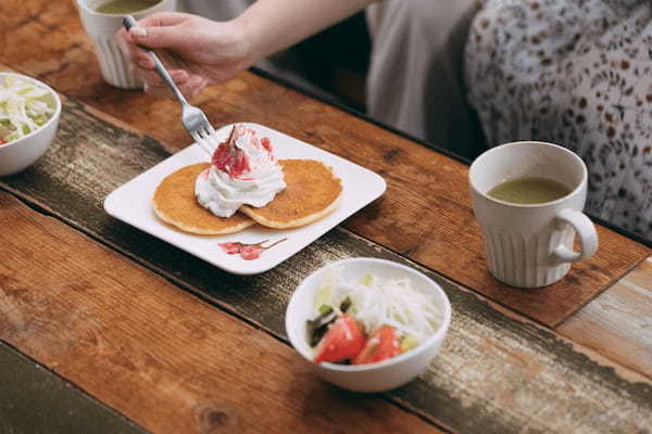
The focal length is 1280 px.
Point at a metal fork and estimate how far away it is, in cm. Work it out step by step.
Position in the image: (188, 110)
Opposite edges: (125, 15), (212, 154)
Apparent span = sqrt((212 - 125)^2 + (154 - 15)^2) = 164 px
Real span ≈ 14.5 cm
Depth = focal length * real span / apparent span = 1280 * 14.5 / 164 = 113.2 cm
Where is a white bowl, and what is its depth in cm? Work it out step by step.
Position in the image: (371, 371)
Opposite edges: (288, 308), (440, 345)
Apparent span = sqrt((440 - 288)^2 + (345 - 308)^2) = 156 px
Real span ≈ 10.4 cm
Depth = focal length * real span / apparent span = 1280 * 10.4 / 156 = 85.3 cm
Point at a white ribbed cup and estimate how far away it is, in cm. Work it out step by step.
Position in the image: (531, 225)
Opposite edges: (519, 142), (543, 285)
Apparent span = sqrt((543 - 519)^2 + (285 - 142)^2) = 145 px
Real span ≈ 10.6 cm
Depth = focal length * real span / apparent span = 1280 * 10.6 / 145 = 93.6 cm
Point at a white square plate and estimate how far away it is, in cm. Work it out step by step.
Position in the image: (207, 246)
Opposite edges: (107, 212), (383, 192)
Apparent span = sqrt((383 - 107)^2 + (212 - 192)^2) = 277 px
Real span ≈ 22.5 cm
Depth = focal length * real span / apparent span = 1280 * 22.5 / 277 = 104.0 cm
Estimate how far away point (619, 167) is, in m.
1.207
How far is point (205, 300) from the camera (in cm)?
96.4
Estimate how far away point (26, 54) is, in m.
1.303
